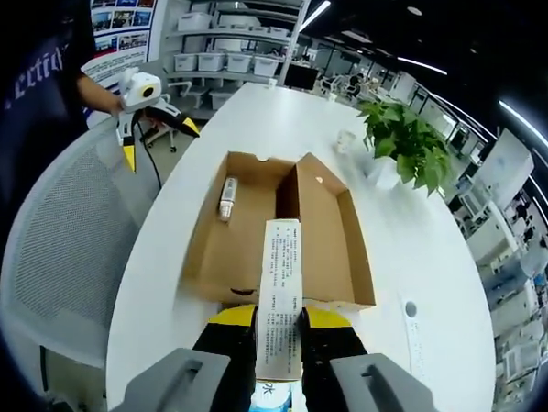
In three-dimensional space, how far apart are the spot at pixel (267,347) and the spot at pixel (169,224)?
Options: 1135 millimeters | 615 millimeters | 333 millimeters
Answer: 333 millimeters
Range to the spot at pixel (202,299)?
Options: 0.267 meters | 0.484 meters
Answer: 0.267 meters
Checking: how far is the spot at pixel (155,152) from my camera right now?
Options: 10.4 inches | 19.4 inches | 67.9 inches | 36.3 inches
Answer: 67.9 inches
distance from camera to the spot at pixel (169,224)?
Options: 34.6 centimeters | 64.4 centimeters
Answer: 34.6 centimeters
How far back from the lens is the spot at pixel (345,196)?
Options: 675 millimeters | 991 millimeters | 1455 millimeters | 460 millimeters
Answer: 460 millimeters
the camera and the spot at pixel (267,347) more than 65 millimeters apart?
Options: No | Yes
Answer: Yes
